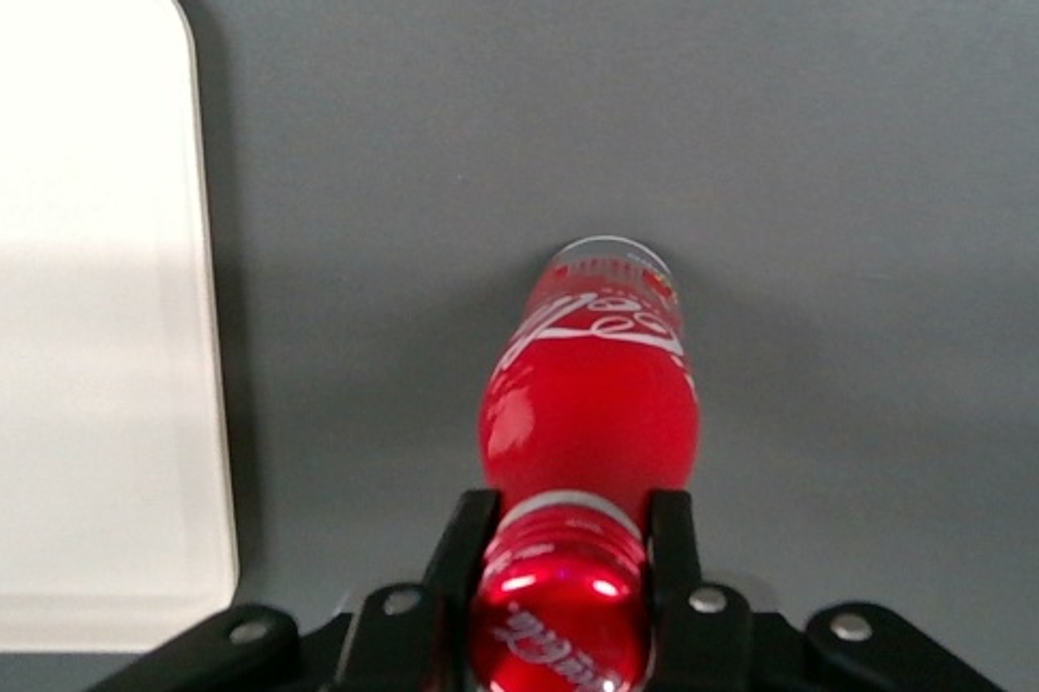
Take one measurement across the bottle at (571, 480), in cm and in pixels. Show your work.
Physical size: about 4.1 cm
Edges: (487, 478), (686, 483)
Size in pixels = sqrt((686 - 487)^2 + (483 - 478)^2) = 199 px
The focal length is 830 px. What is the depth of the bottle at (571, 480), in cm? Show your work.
Depth = focal length * physical size / size in pixels = 830 * 4.1 / 199 = 17.1 cm
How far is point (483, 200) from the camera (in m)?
0.298
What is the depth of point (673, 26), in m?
0.288
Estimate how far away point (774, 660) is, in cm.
10.3
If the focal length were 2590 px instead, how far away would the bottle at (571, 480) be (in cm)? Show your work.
Depth = focal length * physical size / size in pixels = 2590 * 4.1 / 199 = 53.4 cm
